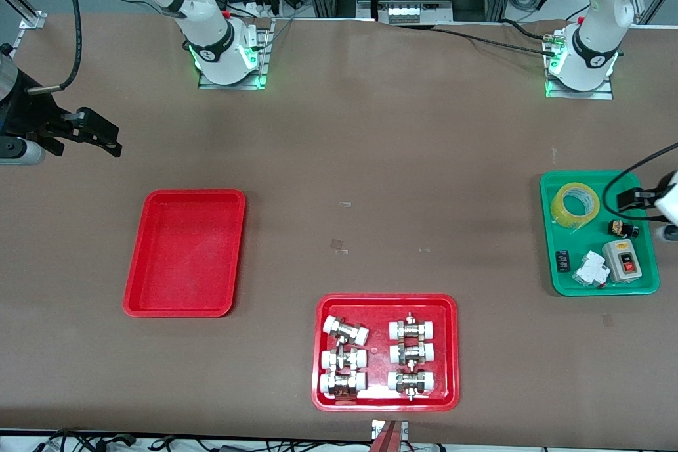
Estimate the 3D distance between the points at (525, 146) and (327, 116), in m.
0.571
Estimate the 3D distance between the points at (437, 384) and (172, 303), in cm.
67.8
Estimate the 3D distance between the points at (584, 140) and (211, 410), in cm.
118.2
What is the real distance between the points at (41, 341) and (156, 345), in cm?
27.9
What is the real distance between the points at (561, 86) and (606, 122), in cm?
16.8
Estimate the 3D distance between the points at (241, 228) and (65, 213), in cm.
48.4
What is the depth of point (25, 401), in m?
0.987
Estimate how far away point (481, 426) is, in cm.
96.8
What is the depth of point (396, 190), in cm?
116.0
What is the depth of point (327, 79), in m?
1.276
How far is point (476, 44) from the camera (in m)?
1.314
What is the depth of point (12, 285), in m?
1.080
